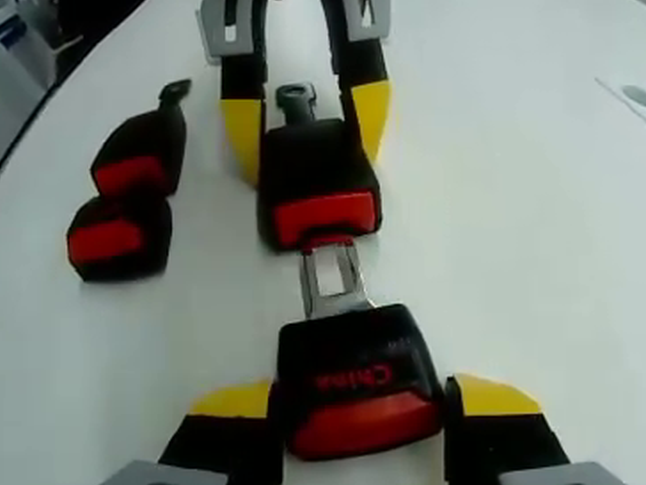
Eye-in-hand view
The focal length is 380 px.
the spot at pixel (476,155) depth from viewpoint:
211 mm
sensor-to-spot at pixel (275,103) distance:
257 mm
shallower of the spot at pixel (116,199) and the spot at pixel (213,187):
the spot at pixel (116,199)
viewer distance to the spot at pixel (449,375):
130 mm
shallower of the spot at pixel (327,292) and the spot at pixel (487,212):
the spot at pixel (327,292)
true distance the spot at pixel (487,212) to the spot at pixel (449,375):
91 mm
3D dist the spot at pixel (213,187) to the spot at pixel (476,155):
158 mm
